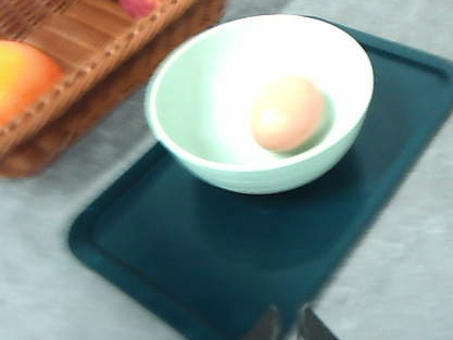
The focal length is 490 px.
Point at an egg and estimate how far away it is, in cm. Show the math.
Pixel: (289, 109)
Edges: (270, 149), (305, 78)
Size in the image = √((305 − 270)² + (149 − 78)²) = 79 px
Real size ≈ 5.2 cm
Distance = focal length × real size / size in the image = 490 × 5.2 / 79 = 32.3 cm
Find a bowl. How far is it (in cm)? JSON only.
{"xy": [204, 89], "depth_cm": 33.3}
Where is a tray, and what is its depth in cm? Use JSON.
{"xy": [204, 254], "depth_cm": 30.0}
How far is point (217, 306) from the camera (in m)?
0.28
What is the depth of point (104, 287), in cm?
29.9
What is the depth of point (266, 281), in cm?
28.5
